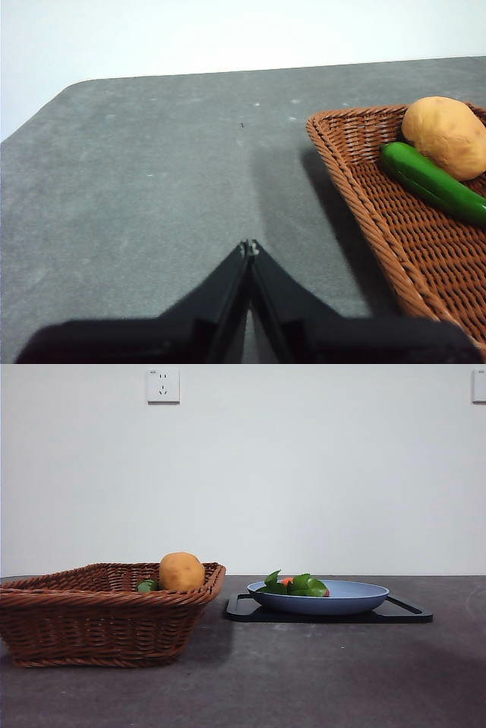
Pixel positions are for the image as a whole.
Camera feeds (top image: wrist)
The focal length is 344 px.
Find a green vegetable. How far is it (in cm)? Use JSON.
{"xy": [433, 182], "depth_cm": 30.5}
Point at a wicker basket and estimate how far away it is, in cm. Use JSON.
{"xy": [357, 189], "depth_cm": 25.2}
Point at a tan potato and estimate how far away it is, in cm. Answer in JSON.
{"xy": [448, 134], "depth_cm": 31.8}
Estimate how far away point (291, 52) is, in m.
0.738
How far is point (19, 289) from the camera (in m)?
0.266
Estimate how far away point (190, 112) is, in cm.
55.8
